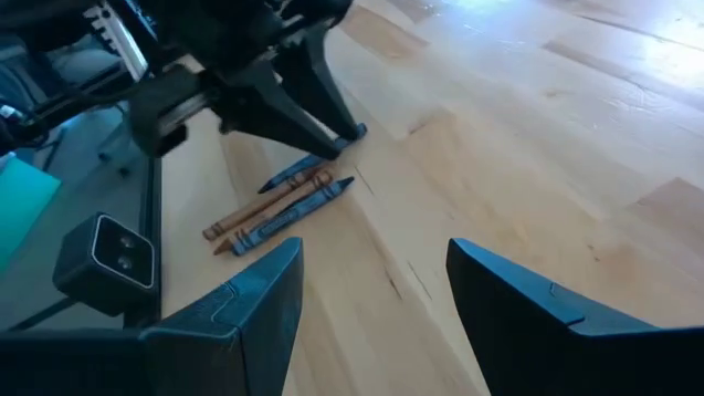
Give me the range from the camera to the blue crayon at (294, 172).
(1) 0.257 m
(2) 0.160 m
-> 1
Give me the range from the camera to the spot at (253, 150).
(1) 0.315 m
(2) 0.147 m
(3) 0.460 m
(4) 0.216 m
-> 1
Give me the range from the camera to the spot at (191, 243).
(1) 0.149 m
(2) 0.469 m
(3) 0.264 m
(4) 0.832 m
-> 3
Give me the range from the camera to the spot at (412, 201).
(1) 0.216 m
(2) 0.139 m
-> 1
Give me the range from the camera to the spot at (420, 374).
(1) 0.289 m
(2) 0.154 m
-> 2
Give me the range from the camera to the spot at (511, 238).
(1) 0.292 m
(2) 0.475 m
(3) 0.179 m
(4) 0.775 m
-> 3
